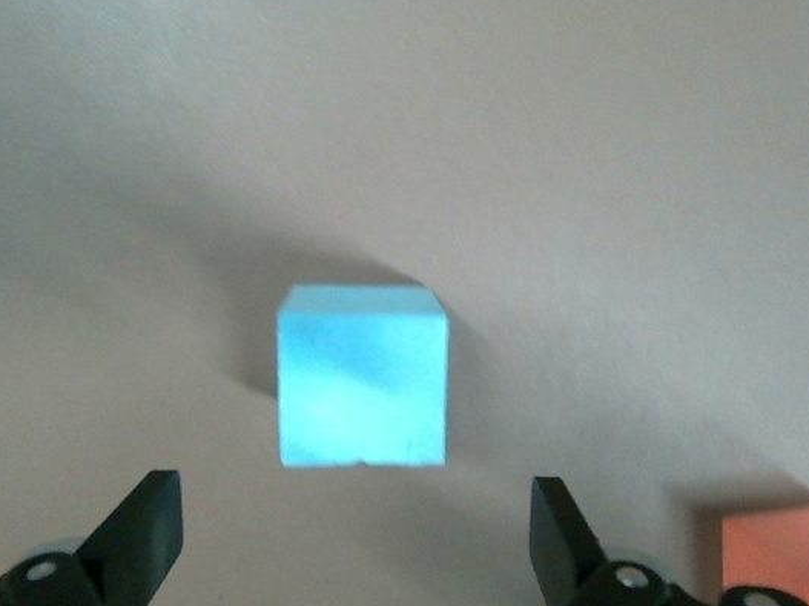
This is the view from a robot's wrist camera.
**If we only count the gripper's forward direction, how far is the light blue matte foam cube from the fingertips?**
5.5 cm

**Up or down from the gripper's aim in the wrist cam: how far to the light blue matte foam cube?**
3.4 cm up

